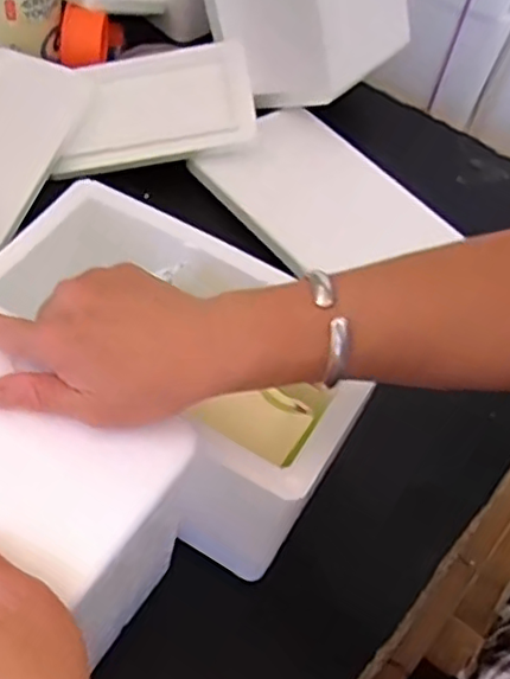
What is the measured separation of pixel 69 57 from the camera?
785mm

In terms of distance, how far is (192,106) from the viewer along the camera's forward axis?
0.741m

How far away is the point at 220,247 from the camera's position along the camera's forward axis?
1.618 ft

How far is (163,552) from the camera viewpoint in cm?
47.2

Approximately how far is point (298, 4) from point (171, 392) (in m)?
0.539

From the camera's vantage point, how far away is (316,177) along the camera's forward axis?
0.761 meters

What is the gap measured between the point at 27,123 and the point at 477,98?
0.599 meters

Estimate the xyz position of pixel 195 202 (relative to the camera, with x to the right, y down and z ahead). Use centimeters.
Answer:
(-6.5, -13.9, 74.1)

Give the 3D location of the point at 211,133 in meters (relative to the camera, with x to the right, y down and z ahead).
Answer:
(-0.048, -0.207, 0.743)

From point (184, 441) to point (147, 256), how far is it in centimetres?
17.4

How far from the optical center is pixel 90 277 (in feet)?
1.187

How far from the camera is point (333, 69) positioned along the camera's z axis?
0.775 metres

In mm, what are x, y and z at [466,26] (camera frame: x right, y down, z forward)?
(241, -361, 906)

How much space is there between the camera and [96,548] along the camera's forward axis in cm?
33.9

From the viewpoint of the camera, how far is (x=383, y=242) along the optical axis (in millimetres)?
789

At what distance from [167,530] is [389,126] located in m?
0.575

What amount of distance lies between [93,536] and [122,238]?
230 mm
